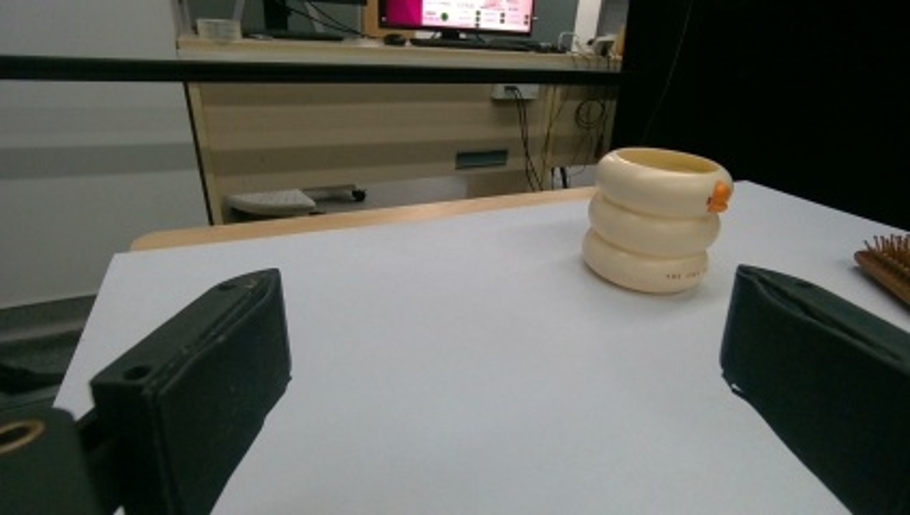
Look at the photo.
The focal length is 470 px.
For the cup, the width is 10 cm.
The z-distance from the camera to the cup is 34 cm.
